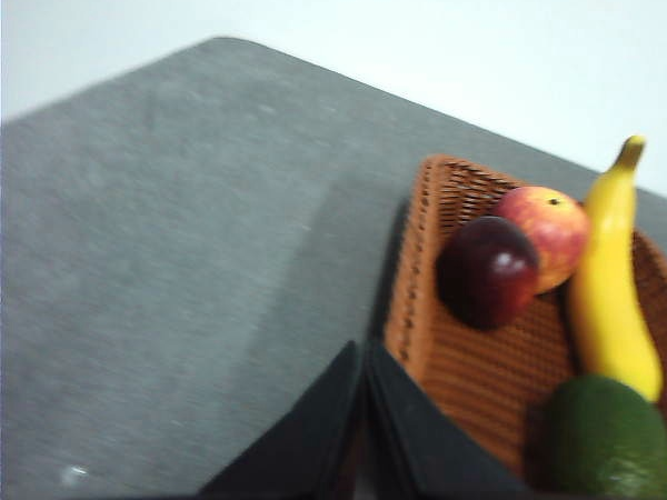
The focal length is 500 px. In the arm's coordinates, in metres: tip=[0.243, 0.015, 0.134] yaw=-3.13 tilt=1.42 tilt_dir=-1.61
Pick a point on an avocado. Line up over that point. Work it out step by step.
Avocado: at (606, 439)
Where the gripper would land: below the image
Gap right in the image ~ 0.126 m
Gap up in the image ~ 0.052 m
Image right, in the arm's axes = (cos(yaw), sin(yaw)) = (cos(-3.13), sin(-3.13)) = (-1.000, -0.012)
Image up, in the arm's axes = (-sin(yaw), cos(yaw)) = (0.012, -1.000)
Move = gap right * image right + gap up * image up = 0.126 * (-1.000, -0.012) + 0.052 * (0.012, -1.000) = (-0.125, -0.054) m
Goal = tip + move = (0.243, 0.015) + (-0.125, -0.054) = (0.118, -0.039) m
Length of the move = sqrt((-0.125)**2 + (-0.054)**2) = 0.136 m
Lined up before moving (within 0.02 m)? 0.136 >= 0.02, so no
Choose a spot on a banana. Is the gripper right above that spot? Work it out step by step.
Banana: at (610, 288)
Where the gripper would land: below the image
Gap right in the image ~ 0.187 m
Gap up in the image ~ 0.180 m
Image right, in the arm's axes = (cos(yaw), sin(yaw)) = (cos(-3.13), sin(-3.13)) = (-1.000, -0.012)
Image up, in the arm's axes = (-sin(yaw), cos(yaw)) = (0.012, -1.000)
Move = gap right * image right + gap up * image up = 0.187 * (-1.000, -0.012) + 0.180 * (0.012, -1.000) = (-0.185, -0.182) m
Goal = tip + move = (0.243, 0.015) + (-0.185, -0.182) = (0.058, -0.167) m
Length of the move = sqrt((-0.185)**2 + (-0.182)**2) = 0.260 m
Lined up (within 0.02 m)? 0.260 >= 0.02, so no
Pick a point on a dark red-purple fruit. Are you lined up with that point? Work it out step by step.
Dark red-purple fruit: at (490, 269)
Where the gripper would land: below the image
Gap right in the image ~ 0.094 m
Gap up in the image ~ 0.154 m
Image right, in the arm's axes = (cos(yaw), sin(yaw)) = (cos(-3.13), sin(-3.13)) = (-1.000, -0.012)
Image up, in the arm's axes = (-sin(yaw), cos(yaw)) = (0.012, -1.000)
Move = gap right * image right + gap up * image up = 0.094 * (-1.000, -0.012) + 0.154 * (0.012, -1.000) = (-0.092, -0.155) m
Goal = tip + move = (0.243, 0.015) + (-0.092, -0.155) = (0.151, -0.140) m
Length of the move = sqrt((-0.092)**2 + (-0.155)**2) = 0.180 m
Lined up (within 0.02 m)? 0.180 >= 0.02, so no
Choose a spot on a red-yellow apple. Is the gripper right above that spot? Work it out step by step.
Red-yellow apple: at (547, 227)
Where the gripper would land: below the image
Gap right in the image ~ 0.138 m
Gap up in the image ~ 0.201 m
Image right, in the arm's axes = (cos(yaw), sin(yaw)) = (cos(-3.13), sin(-3.13)) = (-1.000, -0.012)
Image up, in the arm's axes = (-sin(yaw), cos(yaw)) = (0.012, -1.000)
Move = gap right * image right + gap up * image up = 0.138 * (-1.000, -0.012) + 0.201 * (0.012, -1.000) = (-0.136, -0.203) m
Goal = tip + move = (0.243, 0.015) + (-0.136, -0.203) = (0.107, -0.188) m
Length of the move = sqrt((-0.136)**2 + (-0.203)**2) = 0.244 m
Lined up (within 0.02 m)? 0.244 >= 0.02, so no
